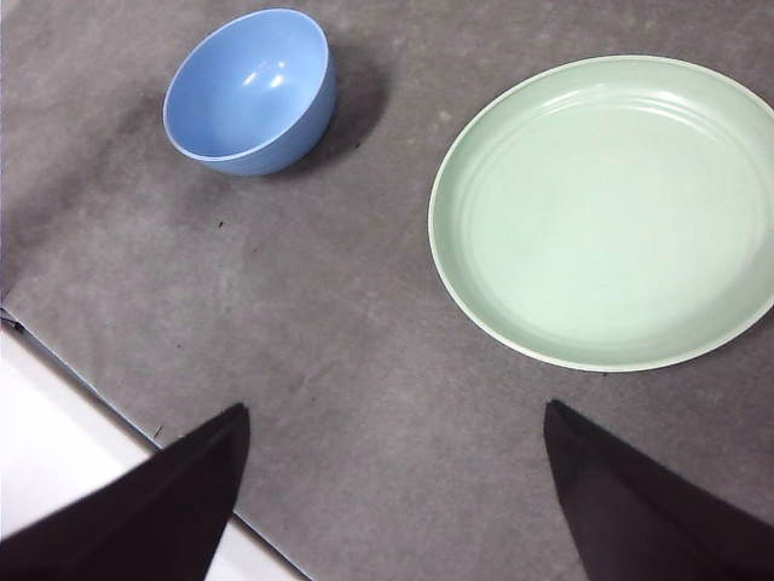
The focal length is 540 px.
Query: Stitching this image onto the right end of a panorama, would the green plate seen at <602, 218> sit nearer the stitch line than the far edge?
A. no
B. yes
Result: A
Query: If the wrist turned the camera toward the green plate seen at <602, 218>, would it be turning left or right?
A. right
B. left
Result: A
